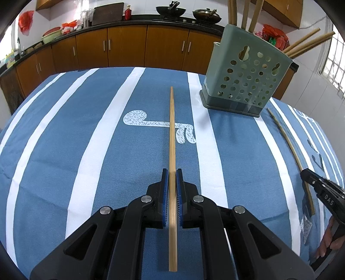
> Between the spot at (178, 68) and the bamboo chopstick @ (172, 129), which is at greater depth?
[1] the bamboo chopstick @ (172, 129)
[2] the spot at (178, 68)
[2]
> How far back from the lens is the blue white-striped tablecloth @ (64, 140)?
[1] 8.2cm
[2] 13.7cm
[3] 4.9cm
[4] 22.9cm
[2]
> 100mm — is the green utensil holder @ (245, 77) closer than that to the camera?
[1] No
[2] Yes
[1]
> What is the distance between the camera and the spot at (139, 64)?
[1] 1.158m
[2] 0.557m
[1]
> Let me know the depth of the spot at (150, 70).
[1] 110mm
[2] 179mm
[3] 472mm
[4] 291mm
[4]
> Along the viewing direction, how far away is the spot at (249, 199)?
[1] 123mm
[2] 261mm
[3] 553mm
[1]
